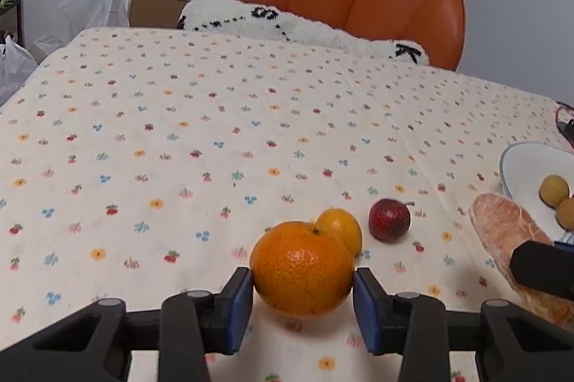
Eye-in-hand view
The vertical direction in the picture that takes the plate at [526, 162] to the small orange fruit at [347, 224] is down.
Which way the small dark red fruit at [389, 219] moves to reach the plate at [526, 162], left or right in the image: right.
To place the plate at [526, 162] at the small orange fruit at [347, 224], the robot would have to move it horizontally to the left in the image.
